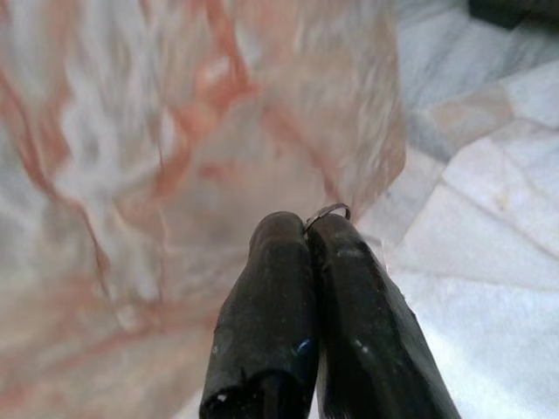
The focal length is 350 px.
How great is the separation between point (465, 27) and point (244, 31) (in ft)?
2.966

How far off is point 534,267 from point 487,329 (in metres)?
0.155

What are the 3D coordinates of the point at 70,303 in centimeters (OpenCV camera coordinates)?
(-17.7, 8.6, 29.4)

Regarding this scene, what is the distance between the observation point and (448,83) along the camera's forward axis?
0.882 m

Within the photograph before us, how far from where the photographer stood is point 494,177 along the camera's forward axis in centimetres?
77.5

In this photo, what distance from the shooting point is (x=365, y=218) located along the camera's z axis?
0.829m

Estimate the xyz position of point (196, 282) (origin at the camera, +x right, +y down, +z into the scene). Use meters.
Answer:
(-0.094, 0.091, 0.395)

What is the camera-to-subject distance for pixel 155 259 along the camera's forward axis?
33.1 cm

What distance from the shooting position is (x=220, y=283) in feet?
1.410

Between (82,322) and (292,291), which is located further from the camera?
(82,322)

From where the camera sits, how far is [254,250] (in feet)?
0.227

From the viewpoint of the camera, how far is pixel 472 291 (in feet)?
2.302

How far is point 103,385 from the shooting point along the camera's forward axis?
391mm

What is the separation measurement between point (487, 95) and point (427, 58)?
0.614 ft

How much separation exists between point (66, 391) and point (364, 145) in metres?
0.445

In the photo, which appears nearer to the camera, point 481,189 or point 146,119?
point 146,119

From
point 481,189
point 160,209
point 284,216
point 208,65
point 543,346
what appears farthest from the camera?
point 481,189
